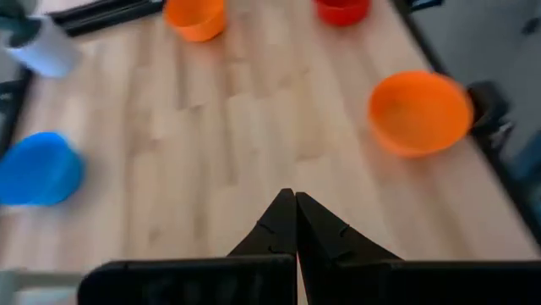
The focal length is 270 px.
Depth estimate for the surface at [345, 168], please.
Somewhere near 14.6 inches.
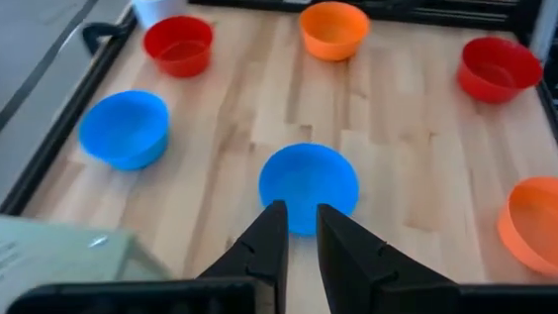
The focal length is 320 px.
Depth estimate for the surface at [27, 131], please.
Somewhere near 62.2 inches.
